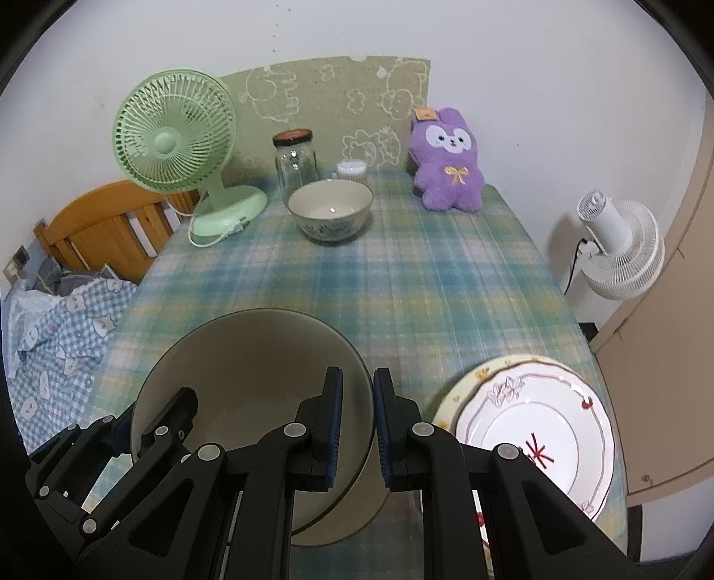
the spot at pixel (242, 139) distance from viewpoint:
0.515 m
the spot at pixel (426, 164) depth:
0.460 m
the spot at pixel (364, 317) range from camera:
0.325 m
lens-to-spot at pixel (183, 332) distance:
0.315 m
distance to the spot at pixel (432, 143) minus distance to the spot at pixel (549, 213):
-0.185 m
